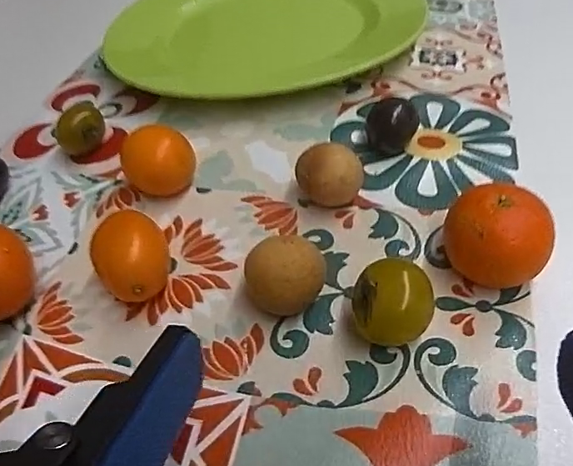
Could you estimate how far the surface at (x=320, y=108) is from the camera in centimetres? Around 27.2 cm.
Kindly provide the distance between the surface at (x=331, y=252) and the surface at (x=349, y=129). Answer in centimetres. Around 8.1 cm.
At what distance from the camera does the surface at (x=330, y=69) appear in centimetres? Around 26.5 cm.
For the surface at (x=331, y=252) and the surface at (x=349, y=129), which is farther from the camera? The surface at (x=349, y=129).
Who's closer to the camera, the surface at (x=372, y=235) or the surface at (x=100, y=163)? The surface at (x=372, y=235).
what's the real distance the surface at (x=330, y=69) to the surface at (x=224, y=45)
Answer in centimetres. Around 9.8 cm.
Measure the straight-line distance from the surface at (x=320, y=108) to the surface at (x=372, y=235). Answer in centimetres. Around 9.6 cm.
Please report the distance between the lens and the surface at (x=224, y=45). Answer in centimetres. Around 32.7 cm.
